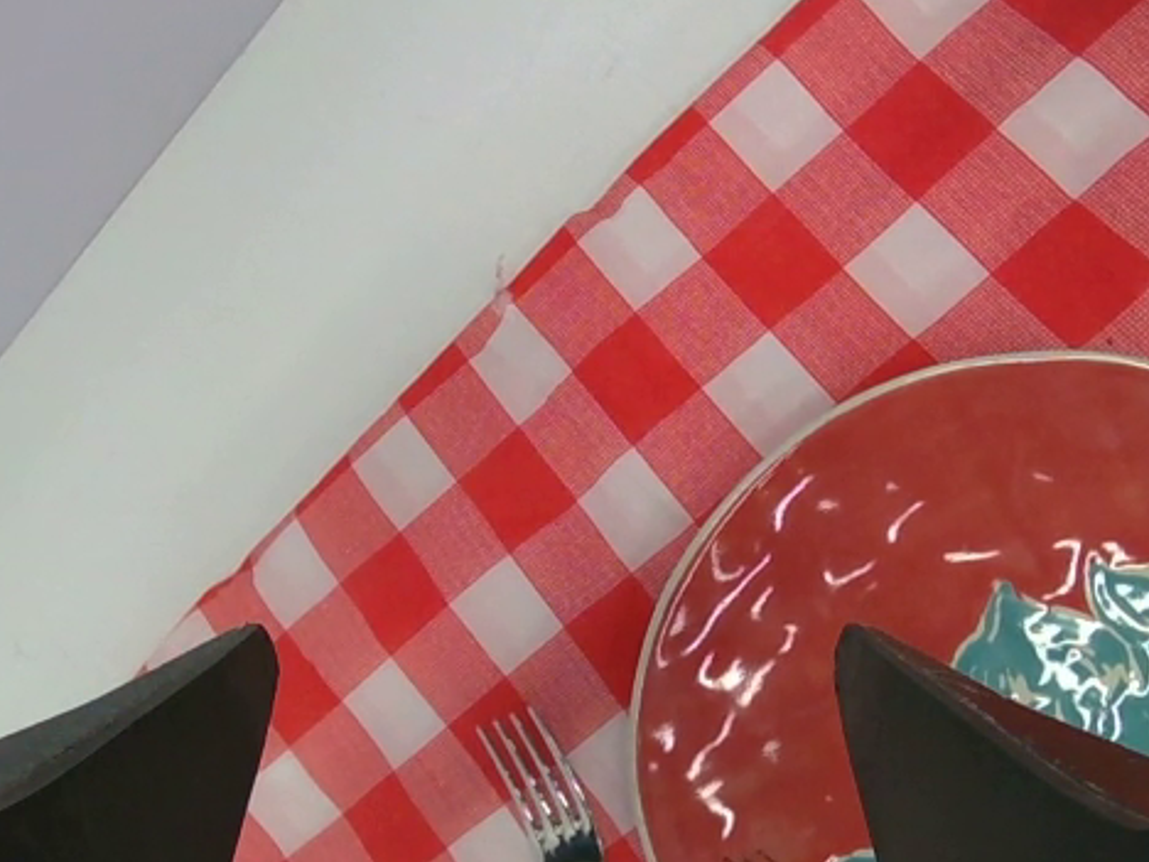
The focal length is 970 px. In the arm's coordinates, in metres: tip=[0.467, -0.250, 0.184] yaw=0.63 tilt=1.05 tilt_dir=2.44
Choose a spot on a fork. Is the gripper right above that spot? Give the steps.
Fork: at (556, 833)
Spot straight below the gripper: (753, 651)
Offset right in the image ≈ -0.069 m
Offset up in the image ≈ -0.059 m
Image right, in the arm's axes = (cos(yaw), sin(yaw)) = (cos(0.63), sin(0.63)) = (0.808, 0.589)
Image up, in the arm's axes = (-sin(yaw), cos(yaw)) = (-0.589, 0.808)
Move = offset right × image right + offset up × image up = -0.069 × (0.808, 0.589) + (-0.059) × (-0.589, 0.808) = (-0.021, -0.088) m
Goal = tip + move = (0.467, -0.250) + (-0.021, -0.088) = (0.446, -0.338) m
Distance to move = √((-0.021)² + (-0.088)²) = 0.090 m
Lined up (within 0.02 m)? 0.090 ≥ 0.02, so no
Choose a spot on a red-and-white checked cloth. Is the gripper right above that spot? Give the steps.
Red-and-white checked cloth: at (506, 428)
Spot straight below the gripper: (753, 651)
Offset right in the image ≈ -0.084 m
Offset up in the image ≈ 0.076 m
Image right, in the arm's axes = (cos(yaw), sin(yaw)) = (cos(0.63), sin(0.63)) = (0.808, 0.589)
Image up, in the arm's axes = (-sin(yaw), cos(yaw)) = (-0.589, 0.808)
Move = offset right × image right + offset up × image up = -0.084 × (0.808, 0.589) + 0.076 × (-0.589, 0.808) = (-0.113, 0.012) m
Goal = tip + move = (0.467, -0.250) + (-0.113, 0.012) = (0.354, -0.238) m
Distance to move = √((-0.113)² + 0.012²) = 0.114 m
Lined up (within 0.02 m)? 0.114 ≥ 0.02, so no
